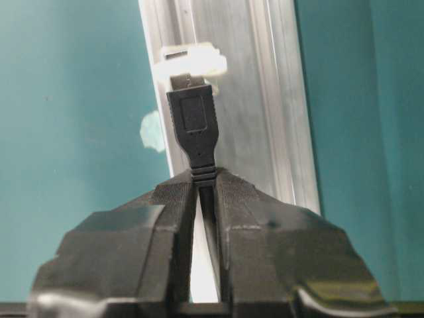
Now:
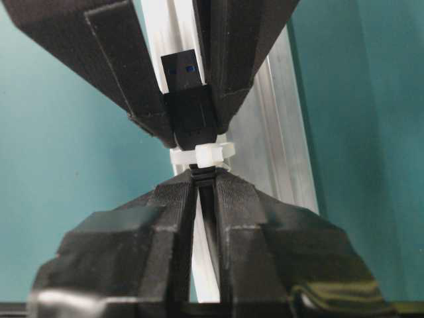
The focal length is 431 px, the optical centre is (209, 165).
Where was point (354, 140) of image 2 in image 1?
[348, 70]
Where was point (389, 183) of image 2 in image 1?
[382, 118]
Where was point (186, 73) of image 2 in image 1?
moved
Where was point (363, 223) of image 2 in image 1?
[353, 160]
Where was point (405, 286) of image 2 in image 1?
[392, 225]
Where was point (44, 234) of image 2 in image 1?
[10, 168]
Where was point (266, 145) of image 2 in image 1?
[255, 72]
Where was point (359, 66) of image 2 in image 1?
out of view
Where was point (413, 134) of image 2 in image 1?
[410, 65]
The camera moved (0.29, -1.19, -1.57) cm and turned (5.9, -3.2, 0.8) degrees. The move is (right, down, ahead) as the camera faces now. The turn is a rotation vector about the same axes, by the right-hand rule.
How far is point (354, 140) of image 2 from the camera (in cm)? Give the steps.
Same point in image 1: (348, 70)
Lens distortion: small
With the camera's turn undone = (348, 70) rotated by (-5.9, 3.2, -0.8) degrees = (371, 112)
Shift in y = 112 − 140 = -28 px
Pixels from centre = 112 − 165 = -53 px
Depth = (focal length × move down − pixels from centre × move ahead) / shift = (431 × (-1.19) − (-53) × (-1.57)) / (-28) = (-512.89 − 83.21) / (-28) = -596.1 / (-28) = 21.3 cm
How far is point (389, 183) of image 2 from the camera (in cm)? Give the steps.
Same point in image 1: (382, 118)
Lens distortion: small
With the camera's turn undone = (382, 118) rotated by (-5.9, 3.2, -0.8) degrees = (409, 159)
Shift in y = 159 − 183 = -24 px
Pixels from centre = 159 − 165 = -6 px
Depth = (focal length × move down − pixels from centre × move ahead) / shift = (431 × (-1.19) − (-6) × (-1.57)) / (-24) = (-512.89 − 9.42) / (-24) = -522.31 / (-24) = 21.8 cm
